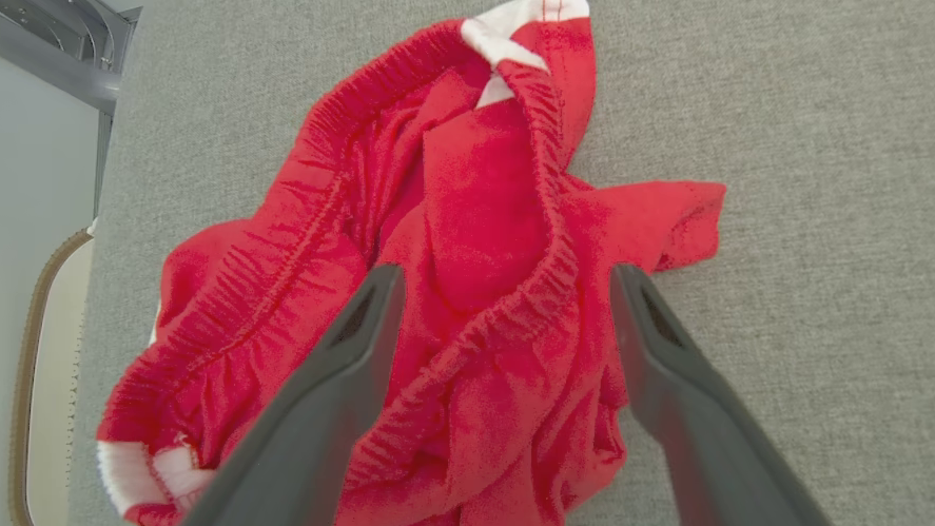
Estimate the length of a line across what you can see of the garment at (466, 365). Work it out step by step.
Real span ≈ 12.1 cm
Edges: (275, 180), (596, 491)
Span in pixels = √((596 - 275)² + (491 - 180)²) = 447 px
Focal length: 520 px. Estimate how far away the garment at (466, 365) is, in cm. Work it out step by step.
Depth = focal length × real span / span in pixels = 520 × 12.1 / 447 = 14.1 cm
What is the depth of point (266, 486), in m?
0.063
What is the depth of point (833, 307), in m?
0.154
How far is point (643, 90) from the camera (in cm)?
18.5
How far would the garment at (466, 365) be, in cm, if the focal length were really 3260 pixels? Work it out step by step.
Depth = focal length × real span / span in pixels = 3260 × 12.1 / 447 = 88.2 cm
